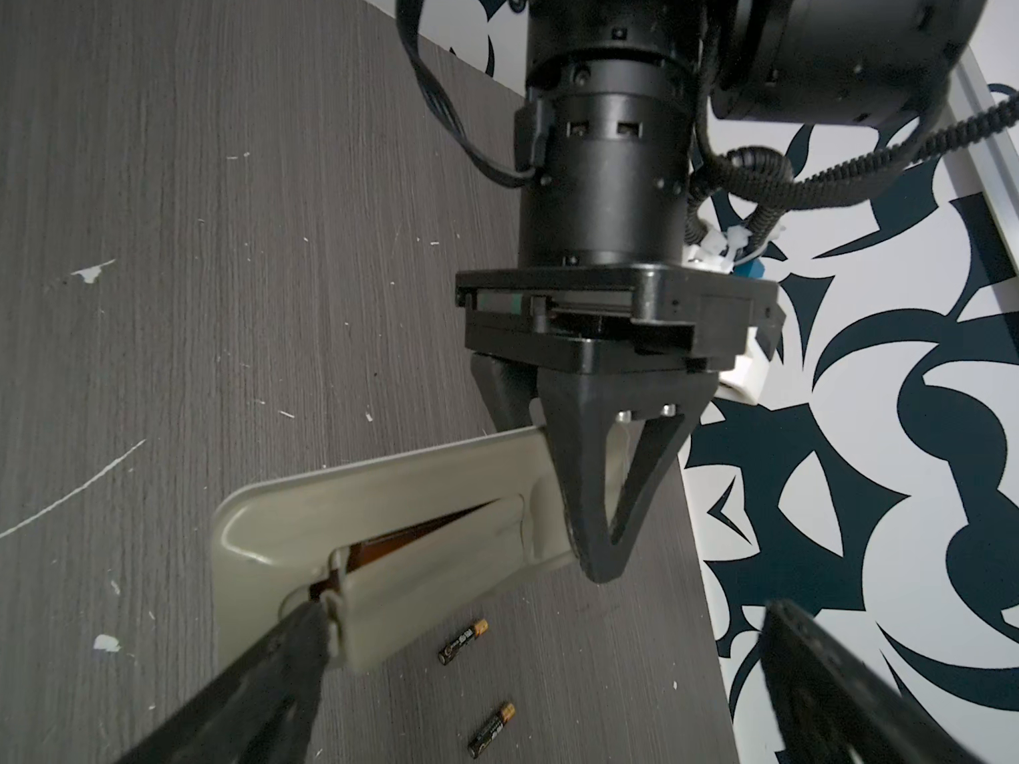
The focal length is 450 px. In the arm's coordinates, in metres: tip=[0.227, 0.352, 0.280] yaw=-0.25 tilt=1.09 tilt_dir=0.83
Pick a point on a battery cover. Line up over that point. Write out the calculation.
Battery cover: pixel (436, 587)
Where the gripper would land: (438, 617)
Offset right in the image ≈ -0.002 m
Offset up in the image ≈ 0.007 m
Image right, in the arm's axes = (cos(yaw), sin(yaw)) = (cos(-0.25), sin(-0.25)) = (0.969, -0.247)
Image up, in the arm's axes = (-sin(yaw), cos(yaw)) = (0.247, 0.969)
Move = offset right * image right + offset up * image up = -0.002 * (0.969, -0.247) + 0.007 * (0.247, 0.969) = (0.000, 0.007) m
Goal = tip + move = (0.227, 0.352) + (0.000, 0.007) = (0.227, 0.359) m
Length of the move = sqrt(0.000^2 + 0.007^2) = 0.007 m
Lined up before the move (within 0.02 m)? 0.007 < 0.02, so yes
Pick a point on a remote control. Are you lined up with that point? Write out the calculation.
Remote control: pixel (381, 504)
Where the gripper would land: (438, 617)
Offset right in the image ≈ -0.022 m
Offset up in the image ≈ 0.025 m
Image right, in the arm's axes = (cos(yaw), sin(yaw)) = (cos(-0.25), sin(-0.25)) = (0.969, -0.247)
Image up, in the arm's axes = (-sin(yaw), cos(yaw)) = (0.247, 0.969)
Move = offset right * image right + offset up * image up = -0.022 * (0.969, -0.247) + 0.025 * (0.247, 0.969) = (-0.015, 0.030) m
Goal = tip + move = (0.227, 0.352) + (-0.015, 0.030) = (0.212, 0.382) m
Length of the move = sqrt((-0.015)^2 + 0.030^2) = 0.034 m
Lined up (within 0.02 m)? 0.034 >= 0.02, so no
